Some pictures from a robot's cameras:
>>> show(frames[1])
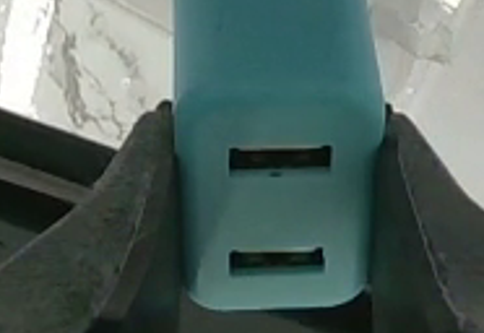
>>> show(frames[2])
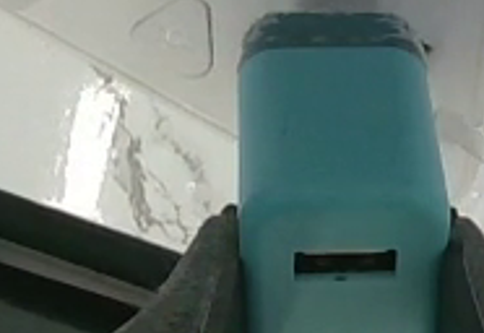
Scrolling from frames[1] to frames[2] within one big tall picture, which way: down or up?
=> up
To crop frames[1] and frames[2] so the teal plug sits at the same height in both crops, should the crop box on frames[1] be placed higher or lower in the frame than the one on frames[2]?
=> higher
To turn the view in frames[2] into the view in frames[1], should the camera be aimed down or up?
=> down
